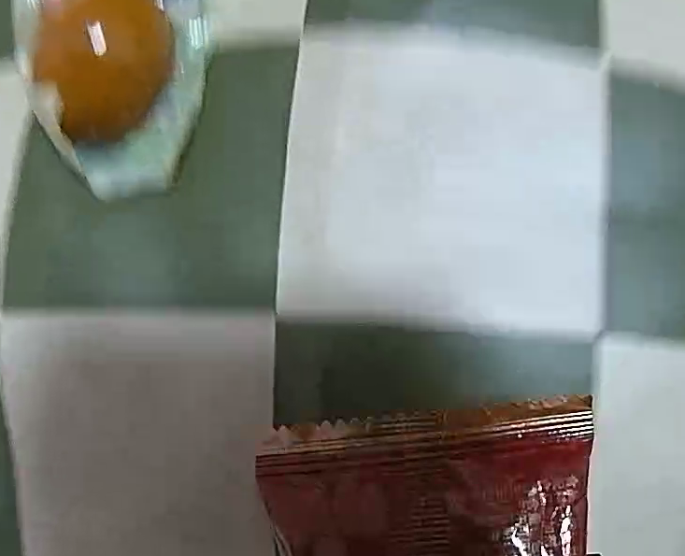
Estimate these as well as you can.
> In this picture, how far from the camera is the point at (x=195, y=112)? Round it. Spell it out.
Fourteen centimetres.
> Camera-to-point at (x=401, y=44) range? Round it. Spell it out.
Fourteen centimetres.
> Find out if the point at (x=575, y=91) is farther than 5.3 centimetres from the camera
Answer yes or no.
Yes.
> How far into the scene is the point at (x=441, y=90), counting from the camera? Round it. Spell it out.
Thirteen centimetres.
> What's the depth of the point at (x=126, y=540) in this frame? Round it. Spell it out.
Thirteen centimetres.
